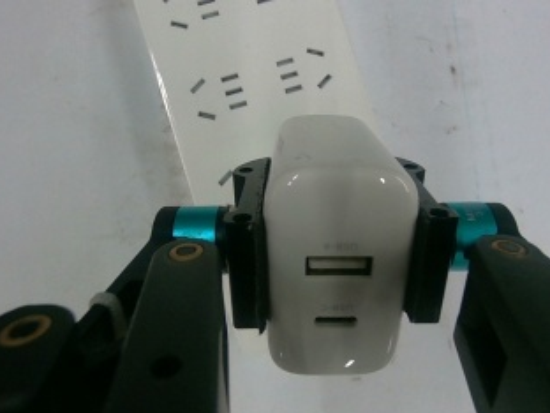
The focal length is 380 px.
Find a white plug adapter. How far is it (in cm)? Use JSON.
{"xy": [342, 198], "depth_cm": 7.4}
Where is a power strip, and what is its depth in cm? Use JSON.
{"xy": [254, 57], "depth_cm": 16.8}
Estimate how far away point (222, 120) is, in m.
0.166
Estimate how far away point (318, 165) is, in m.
0.075
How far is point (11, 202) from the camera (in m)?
0.188
